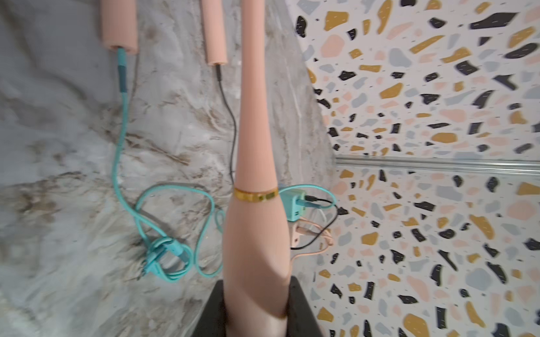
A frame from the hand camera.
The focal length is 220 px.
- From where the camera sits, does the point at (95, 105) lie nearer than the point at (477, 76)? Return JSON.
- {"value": true}
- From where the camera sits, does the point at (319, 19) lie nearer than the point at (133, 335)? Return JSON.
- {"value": false}
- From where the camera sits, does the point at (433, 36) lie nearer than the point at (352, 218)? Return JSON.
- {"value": true}
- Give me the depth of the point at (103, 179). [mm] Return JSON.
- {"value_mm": 174}
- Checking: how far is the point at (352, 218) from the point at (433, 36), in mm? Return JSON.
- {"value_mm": 582}
